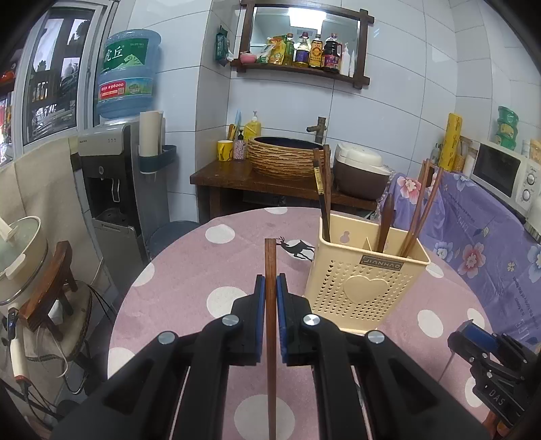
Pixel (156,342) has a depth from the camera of 6.0 cm.
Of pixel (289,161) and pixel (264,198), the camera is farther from pixel (264,198).
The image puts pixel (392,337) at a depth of 26.1 cm.
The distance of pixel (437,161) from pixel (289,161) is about 101.2 cm.
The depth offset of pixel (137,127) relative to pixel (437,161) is -37.8 cm.
